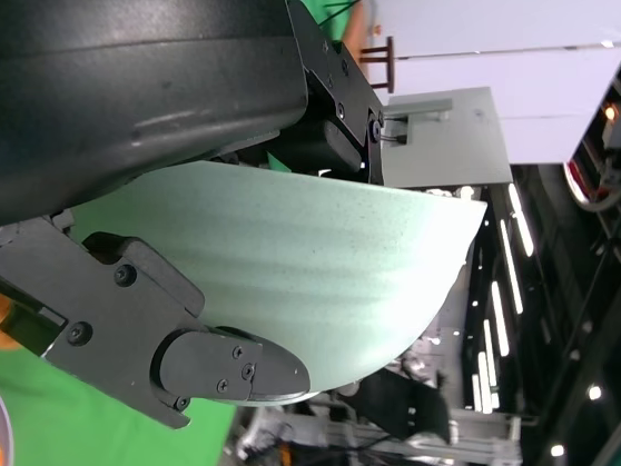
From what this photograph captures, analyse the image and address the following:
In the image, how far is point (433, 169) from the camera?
1.186 m

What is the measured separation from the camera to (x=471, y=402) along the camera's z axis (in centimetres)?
517.8

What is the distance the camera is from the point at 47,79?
54 mm

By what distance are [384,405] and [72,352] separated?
2060mm

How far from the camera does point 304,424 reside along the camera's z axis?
258.3 centimetres

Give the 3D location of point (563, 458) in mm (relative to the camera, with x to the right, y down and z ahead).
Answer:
(2750, 2454, 4615)

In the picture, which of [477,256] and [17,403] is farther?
[477,256]

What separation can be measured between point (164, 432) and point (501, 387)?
557.9cm

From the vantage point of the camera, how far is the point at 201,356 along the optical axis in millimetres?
99

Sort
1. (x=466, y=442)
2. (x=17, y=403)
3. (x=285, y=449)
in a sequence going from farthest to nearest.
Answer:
1. (x=285, y=449)
2. (x=466, y=442)
3. (x=17, y=403)

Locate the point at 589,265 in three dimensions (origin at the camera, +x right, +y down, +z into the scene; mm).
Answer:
(2896, 335, 4453)

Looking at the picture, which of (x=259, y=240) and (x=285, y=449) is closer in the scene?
(x=259, y=240)

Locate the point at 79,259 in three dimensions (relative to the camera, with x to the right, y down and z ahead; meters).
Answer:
(-0.040, 0.005, 0.076)

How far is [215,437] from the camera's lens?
27.41 inches

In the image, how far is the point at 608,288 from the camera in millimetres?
4094

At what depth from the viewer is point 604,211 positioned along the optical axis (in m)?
4.072

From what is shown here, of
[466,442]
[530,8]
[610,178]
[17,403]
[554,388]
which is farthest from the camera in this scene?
[554,388]

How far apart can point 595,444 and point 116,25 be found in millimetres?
5565

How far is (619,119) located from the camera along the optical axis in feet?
11.433

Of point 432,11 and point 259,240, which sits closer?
point 259,240

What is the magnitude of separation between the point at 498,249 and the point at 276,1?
570.7 centimetres

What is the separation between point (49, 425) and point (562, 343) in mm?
5425

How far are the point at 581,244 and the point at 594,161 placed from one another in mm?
922
